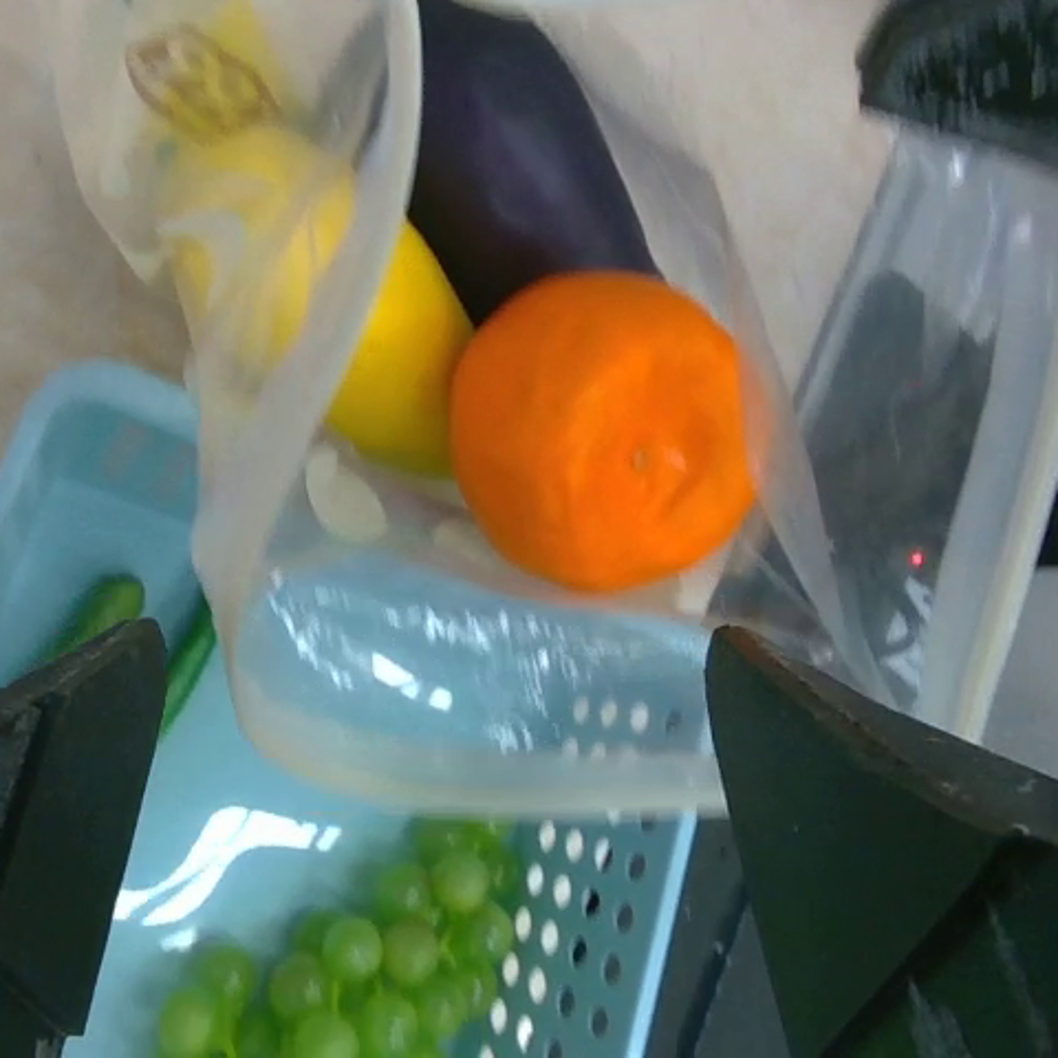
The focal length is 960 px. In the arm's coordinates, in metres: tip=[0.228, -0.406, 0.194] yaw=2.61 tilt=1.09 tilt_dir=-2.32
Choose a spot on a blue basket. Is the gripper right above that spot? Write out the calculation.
Blue basket: at (258, 849)
Where the gripper would land: (216, 676)
Offset right in the image: about 0.017 m
Offset up in the image: about -0.055 m
Image right, in the arm's axes = (cos(yaw), sin(yaw)) = (cos(2.61), sin(2.61)) = (-0.862, 0.507)
Image up, in the arm's axes = (-sin(yaw), cos(yaw)) = (-0.507, -0.862)
Move = offset right * image right + offset up * image up = 0.017 * (-0.862, 0.507) + (-0.055) * (-0.507, -0.862) = (0.013, 0.056) m
New position = tip + move = (0.228, -0.406) + (0.013, 0.056) = (0.241, -0.350) m
Distance to move = sqrt(0.013^2 + 0.056^2) = 0.057 m
Lined up (within 0.02 m)? 0.057 >= 0.02, so no
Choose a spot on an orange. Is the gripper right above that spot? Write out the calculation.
Orange: at (596, 397)
Where the gripper would land: (216, 676)
Offset right in the image: about 0.056 m
Offset up in the image: about 0.060 m
Image right, in the arm's axes = (cos(yaw), sin(yaw)) = (cos(2.61), sin(2.61)) = (-0.862, 0.507)
Image up, in the arm's axes = (-sin(yaw), cos(yaw)) = (-0.507, -0.862)
Move = offset right * image right + offset up * image up = 0.056 * (-0.862, 0.507) + 0.060 * (-0.507, -0.862) = (-0.079, -0.023) m
New position = tip + move = (0.228, -0.406) + (-0.079, -0.023) = (0.149, -0.429) m
Distance to move = sqrt((-0.079)^2 + (-0.023)^2) = 0.082 m
Lined up (within 0.02 m)? 0.082 >= 0.02, so no
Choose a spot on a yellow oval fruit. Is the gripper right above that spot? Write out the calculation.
Yellow oval fruit: at (258, 188)
Where the gripper would land: (216, 676)
Offset right in the image: about -0.016 m (measured parallel to the ground, though from here the point appears right of the landing spot)
Offset up in the image: about 0.106 m
Image right, in the arm's axes = (cos(yaw), sin(yaw)) = (cos(2.61), sin(2.61)) = (-0.862, 0.507)
Image up, in the arm's axes = (-sin(yaw), cos(yaw)) = (-0.507, -0.862)
Move = offset right * image right + offset up * image up = -0.016 * (-0.862, 0.507) + 0.106 * (-0.507, -0.862) = (-0.040, -0.099) m
New position = tip + move = (0.228, -0.406) + (-0.040, -0.099) = (0.188, -0.505) m
Distance to move = sqrt((-0.040)^2 + (-0.099)^2) = 0.107 m
Lined up (within 0.02 m)? 0.107 >= 0.02, so no
